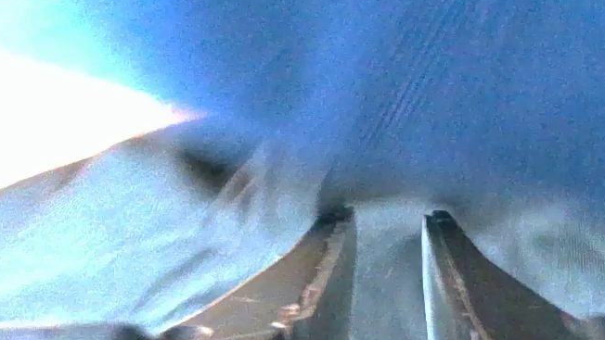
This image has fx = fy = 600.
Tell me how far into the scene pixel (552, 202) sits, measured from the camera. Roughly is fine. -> 151 mm
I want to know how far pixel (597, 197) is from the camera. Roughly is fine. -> 147 mm
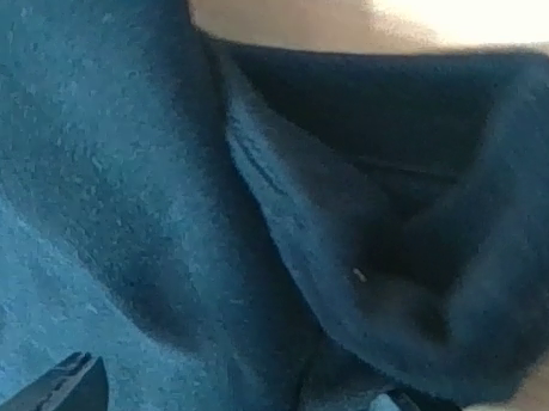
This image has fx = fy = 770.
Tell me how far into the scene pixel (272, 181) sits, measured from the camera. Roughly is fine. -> 116 mm
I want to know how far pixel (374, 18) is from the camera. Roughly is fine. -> 112 mm
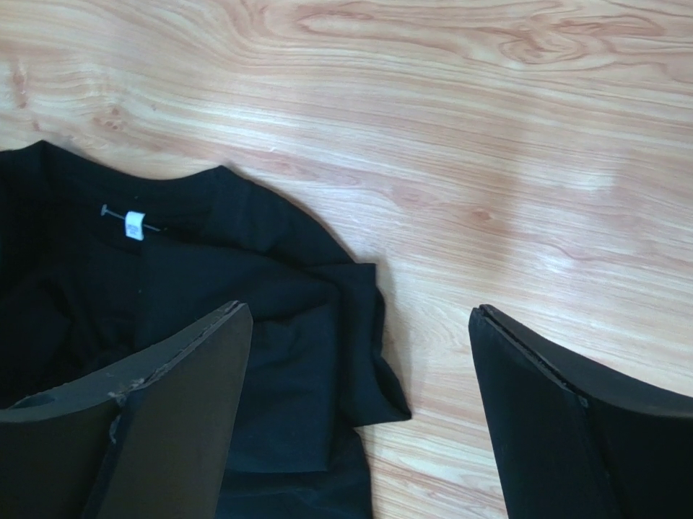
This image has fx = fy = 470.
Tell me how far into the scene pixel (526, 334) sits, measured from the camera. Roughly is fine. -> 110 mm
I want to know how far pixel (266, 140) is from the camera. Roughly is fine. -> 319 mm
